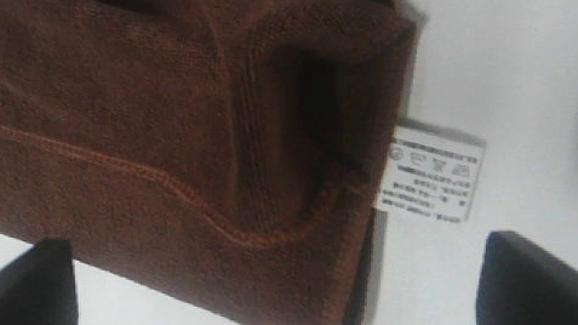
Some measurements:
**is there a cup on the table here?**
No, there's no cup in view.

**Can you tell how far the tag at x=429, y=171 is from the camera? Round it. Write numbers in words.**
Seven inches.

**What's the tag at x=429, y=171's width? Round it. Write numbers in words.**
One inch.

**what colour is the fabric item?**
dark reddish brown

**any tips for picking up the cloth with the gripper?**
pinch a raised fold, then lift gently

